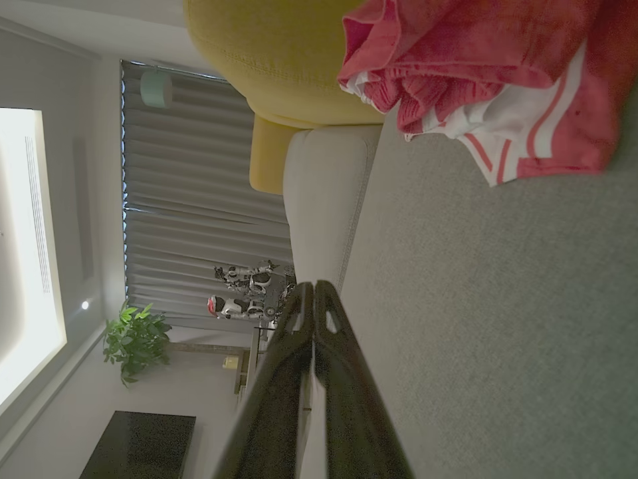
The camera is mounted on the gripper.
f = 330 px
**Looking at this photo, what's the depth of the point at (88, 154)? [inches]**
134.5 in

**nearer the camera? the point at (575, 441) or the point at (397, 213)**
The point at (575, 441)

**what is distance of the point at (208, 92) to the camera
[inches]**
137.2 in

